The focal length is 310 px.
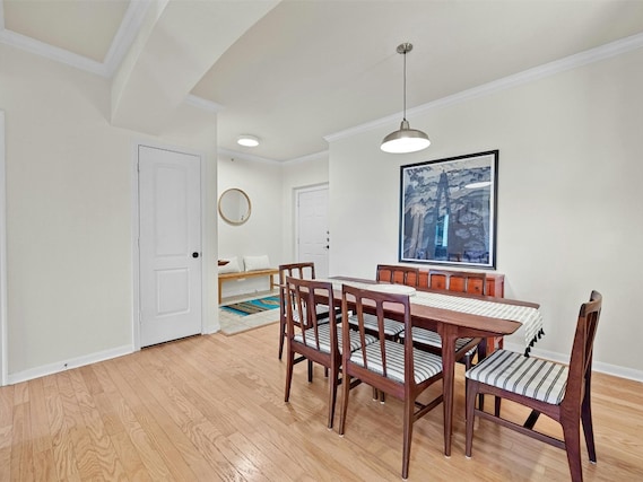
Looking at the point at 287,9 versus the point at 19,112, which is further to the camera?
the point at 19,112

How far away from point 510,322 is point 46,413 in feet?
9.36

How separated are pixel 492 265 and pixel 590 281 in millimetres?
744

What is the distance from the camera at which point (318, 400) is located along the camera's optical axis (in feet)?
7.17

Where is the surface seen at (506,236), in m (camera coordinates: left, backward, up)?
(-1.78, -3.04, 0.04)

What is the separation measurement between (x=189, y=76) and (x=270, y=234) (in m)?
4.23

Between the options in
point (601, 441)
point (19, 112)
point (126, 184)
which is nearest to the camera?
point (601, 441)

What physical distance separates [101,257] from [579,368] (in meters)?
3.44

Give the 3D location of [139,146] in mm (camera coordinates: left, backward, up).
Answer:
(1762, -3041, 919)

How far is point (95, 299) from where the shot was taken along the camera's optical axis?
281 cm

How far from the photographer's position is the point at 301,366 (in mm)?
2746

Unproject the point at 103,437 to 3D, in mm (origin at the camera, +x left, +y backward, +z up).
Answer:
(1250, -1799, -1126)

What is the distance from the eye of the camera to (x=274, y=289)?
6.20 meters

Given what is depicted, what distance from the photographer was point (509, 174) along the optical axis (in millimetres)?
3021

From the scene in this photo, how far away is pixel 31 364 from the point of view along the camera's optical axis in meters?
2.49

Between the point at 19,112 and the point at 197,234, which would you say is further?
the point at 197,234

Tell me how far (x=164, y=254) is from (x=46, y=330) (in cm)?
109

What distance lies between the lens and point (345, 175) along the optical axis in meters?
4.53

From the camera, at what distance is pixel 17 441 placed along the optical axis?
1.76 meters

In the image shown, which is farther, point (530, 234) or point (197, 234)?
point (197, 234)

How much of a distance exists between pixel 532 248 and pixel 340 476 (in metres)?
2.54

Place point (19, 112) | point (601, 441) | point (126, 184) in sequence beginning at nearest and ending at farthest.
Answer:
point (601, 441)
point (19, 112)
point (126, 184)

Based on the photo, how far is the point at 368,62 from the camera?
8.90ft
